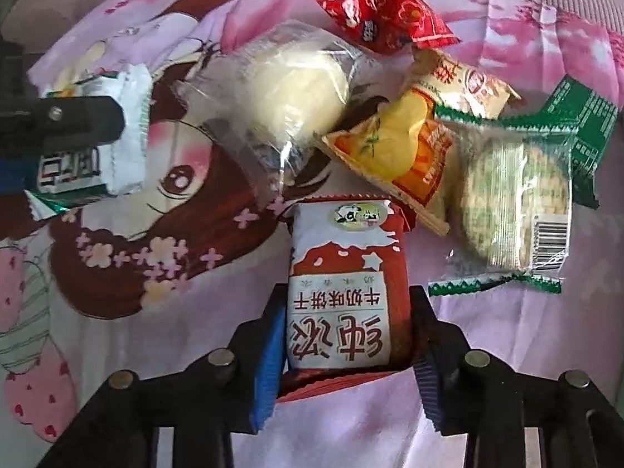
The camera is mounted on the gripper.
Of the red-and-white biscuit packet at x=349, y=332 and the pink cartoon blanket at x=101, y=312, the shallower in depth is the red-and-white biscuit packet.
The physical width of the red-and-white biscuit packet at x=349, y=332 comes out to 37 mm.
